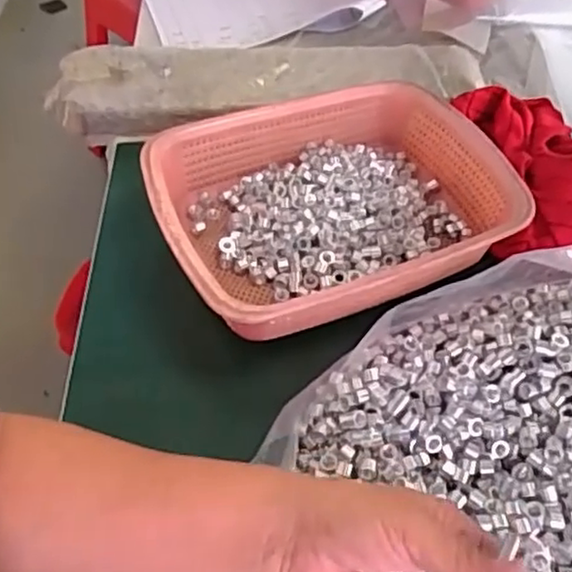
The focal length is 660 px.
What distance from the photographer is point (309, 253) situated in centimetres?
54.4

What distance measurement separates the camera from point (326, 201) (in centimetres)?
57.0

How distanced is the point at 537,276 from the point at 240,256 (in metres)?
0.240

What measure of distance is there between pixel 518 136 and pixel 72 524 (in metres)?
0.518

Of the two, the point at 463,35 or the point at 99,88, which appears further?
the point at 463,35

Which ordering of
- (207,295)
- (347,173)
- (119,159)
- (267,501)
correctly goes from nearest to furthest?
1. (267,501)
2. (207,295)
3. (347,173)
4. (119,159)

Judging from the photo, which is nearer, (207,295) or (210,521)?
(210,521)

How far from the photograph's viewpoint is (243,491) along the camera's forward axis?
369mm

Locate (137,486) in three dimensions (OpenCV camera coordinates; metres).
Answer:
(-0.081, 0.109, 0.380)

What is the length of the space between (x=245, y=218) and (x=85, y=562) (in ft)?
0.991

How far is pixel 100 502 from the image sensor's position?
376 millimetres

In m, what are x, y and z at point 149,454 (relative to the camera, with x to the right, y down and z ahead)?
(-0.079, 0.097, 0.402)

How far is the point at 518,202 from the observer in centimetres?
54.3

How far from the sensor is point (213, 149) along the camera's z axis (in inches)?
23.05

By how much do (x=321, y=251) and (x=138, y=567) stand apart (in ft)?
0.875

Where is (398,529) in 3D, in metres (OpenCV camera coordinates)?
(0.056, 0.118, 0.336)

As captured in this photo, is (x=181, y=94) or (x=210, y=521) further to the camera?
(x=181, y=94)

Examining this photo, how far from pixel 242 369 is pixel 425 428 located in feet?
0.510

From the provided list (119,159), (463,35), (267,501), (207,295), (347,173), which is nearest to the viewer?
(267,501)

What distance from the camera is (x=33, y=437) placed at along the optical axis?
40.3 cm

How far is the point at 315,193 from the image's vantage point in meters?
0.581

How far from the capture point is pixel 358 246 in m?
0.555

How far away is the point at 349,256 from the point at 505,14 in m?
0.499
